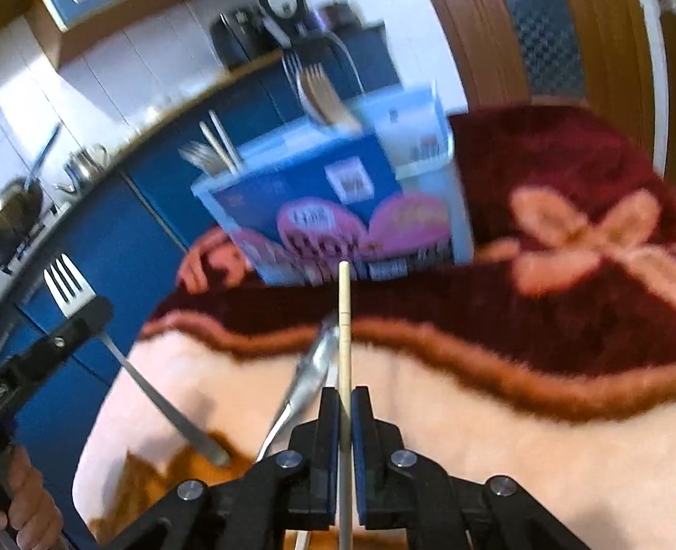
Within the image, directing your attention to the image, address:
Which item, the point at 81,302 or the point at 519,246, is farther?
the point at 519,246

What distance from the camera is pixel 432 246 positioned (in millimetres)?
206

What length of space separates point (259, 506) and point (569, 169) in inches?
12.66

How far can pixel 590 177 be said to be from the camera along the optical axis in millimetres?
209

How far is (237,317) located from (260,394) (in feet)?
0.30

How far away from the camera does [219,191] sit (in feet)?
0.66

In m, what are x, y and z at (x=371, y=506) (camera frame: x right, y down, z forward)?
(0.008, 0.053, 0.060)

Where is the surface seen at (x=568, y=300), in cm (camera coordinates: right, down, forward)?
(13.2, 1.0, 15.0)

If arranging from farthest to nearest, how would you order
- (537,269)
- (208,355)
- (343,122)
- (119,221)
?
(119,221) → (208,355) → (343,122) → (537,269)

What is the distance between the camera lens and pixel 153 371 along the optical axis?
10.83 inches

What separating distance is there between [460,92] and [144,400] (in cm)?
154.2

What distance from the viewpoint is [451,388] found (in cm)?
14.9

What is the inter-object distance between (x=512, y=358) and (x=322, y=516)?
129 mm

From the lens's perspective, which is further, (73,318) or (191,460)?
(191,460)

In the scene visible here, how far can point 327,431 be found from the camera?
0.09 metres

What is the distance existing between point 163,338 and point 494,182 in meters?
0.36

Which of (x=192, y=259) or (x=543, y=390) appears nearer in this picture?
(x=543, y=390)

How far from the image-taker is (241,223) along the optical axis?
0.22 m

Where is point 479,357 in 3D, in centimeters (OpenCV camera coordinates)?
(7.5, 4.2, 15.4)

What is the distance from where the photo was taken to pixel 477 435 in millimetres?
126

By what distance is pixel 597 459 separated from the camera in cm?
8.9

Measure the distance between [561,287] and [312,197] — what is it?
157mm

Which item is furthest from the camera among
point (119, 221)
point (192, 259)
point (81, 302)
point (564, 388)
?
point (119, 221)
